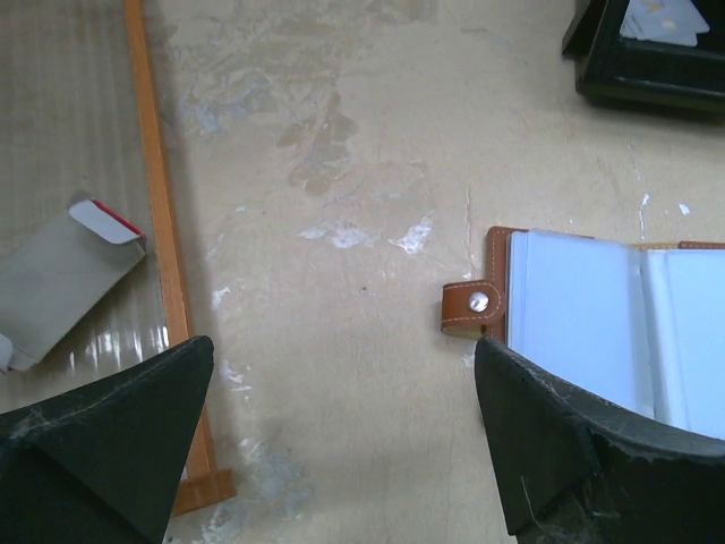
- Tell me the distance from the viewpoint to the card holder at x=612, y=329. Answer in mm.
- Looks like 213 mm.
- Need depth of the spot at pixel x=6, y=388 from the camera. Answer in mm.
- Depth: 198 mm.
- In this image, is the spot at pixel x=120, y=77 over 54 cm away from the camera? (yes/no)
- No
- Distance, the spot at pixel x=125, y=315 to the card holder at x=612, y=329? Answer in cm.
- Roughly 23.9 cm in a straight line.
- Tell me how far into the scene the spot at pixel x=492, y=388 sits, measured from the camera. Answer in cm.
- Roughly 12.8 cm from the viewpoint.
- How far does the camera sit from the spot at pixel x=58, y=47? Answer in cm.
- It's roughly 28.0 cm from the lens.
